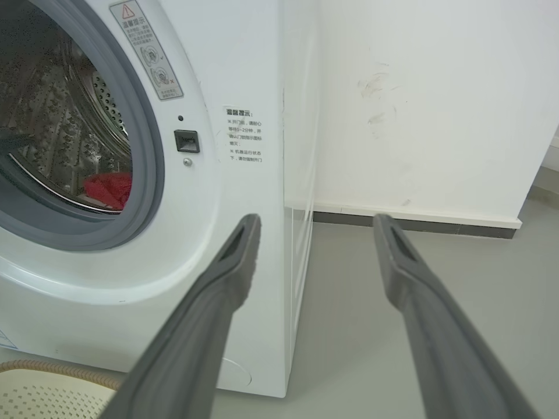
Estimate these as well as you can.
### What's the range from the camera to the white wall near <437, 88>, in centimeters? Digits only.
72.0

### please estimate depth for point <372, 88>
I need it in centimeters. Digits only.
76.4

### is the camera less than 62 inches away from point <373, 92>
Yes.

